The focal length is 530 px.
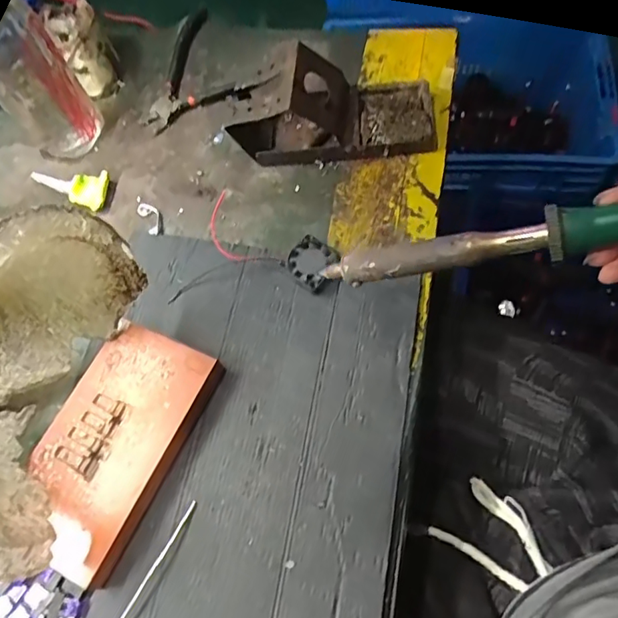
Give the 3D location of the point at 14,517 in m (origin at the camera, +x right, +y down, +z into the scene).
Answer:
(-0.182, 0.129, 0.329)

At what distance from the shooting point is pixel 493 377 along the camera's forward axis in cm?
43.5

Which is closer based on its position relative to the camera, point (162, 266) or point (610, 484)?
point (610, 484)

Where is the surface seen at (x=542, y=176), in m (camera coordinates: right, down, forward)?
(0.420, -0.238, 0.958)

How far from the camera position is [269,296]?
43.2 centimetres

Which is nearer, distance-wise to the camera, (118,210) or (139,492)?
(139,492)

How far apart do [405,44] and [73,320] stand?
0.399 m

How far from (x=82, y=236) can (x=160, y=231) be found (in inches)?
5.70

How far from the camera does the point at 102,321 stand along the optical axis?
1.343 ft

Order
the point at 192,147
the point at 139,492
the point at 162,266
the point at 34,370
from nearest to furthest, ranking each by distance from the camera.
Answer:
the point at 139,492 → the point at 34,370 → the point at 162,266 → the point at 192,147

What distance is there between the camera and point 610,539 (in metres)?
0.391

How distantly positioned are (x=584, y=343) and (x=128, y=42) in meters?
0.913

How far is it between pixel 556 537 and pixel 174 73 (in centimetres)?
54.2

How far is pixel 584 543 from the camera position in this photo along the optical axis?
399 mm

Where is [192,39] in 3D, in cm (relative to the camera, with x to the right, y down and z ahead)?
(-12.2, -28.0, 55.3)

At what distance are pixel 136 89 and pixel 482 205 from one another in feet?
2.432

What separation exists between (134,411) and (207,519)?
93 mm

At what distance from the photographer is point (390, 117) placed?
0.471 meters

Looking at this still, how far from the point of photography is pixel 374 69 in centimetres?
52.2

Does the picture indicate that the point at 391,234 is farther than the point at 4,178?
No

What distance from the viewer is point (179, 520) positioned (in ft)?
1.217

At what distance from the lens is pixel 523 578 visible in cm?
38.3

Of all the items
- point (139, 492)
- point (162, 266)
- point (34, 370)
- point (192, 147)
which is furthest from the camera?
point (192, 147)
